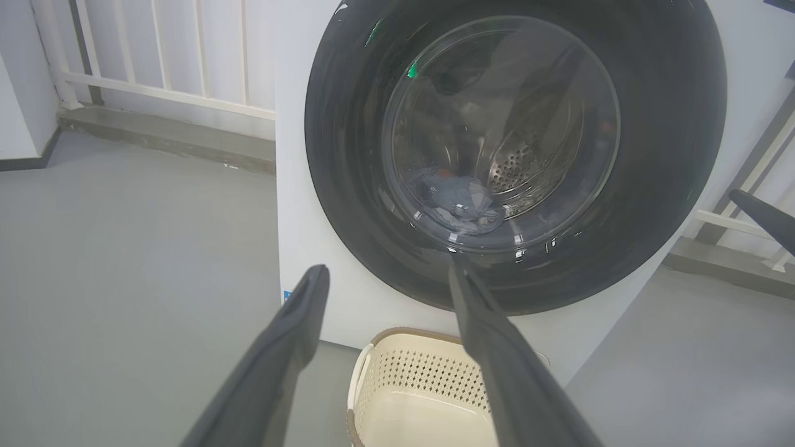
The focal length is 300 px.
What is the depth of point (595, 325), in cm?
52.5
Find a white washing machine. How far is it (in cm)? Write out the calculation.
Position in the image: (500, 129)
Edges: (277, 192), (702, 192)
Span in pixels = 702 - 277 = 425 px
Real span ≈ 57.2 cm
Depth = focal length · real span / span in pixels = 300 · 57.2 / 425 = 40.4 cm
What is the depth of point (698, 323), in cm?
100.3
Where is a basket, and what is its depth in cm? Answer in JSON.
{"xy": [418, 401], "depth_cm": 59.7}
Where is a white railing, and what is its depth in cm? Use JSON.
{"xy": [169, 94], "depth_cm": 129.5}
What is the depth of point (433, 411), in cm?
58.6
